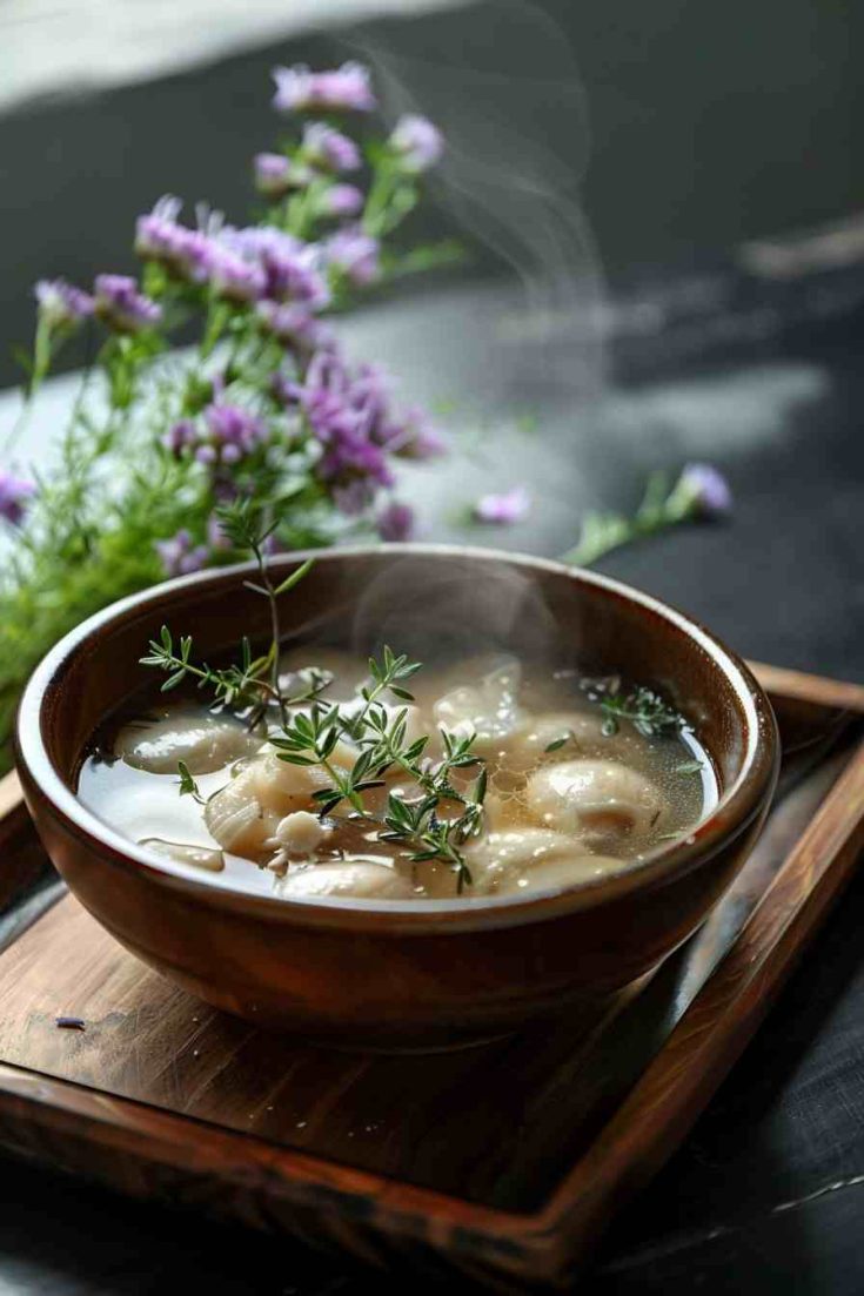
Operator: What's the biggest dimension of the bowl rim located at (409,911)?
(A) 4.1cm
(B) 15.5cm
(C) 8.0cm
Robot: (B)
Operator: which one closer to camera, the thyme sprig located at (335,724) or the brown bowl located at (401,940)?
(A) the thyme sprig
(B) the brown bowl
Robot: (B)
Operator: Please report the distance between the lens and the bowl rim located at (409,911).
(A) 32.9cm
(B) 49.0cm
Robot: (B)
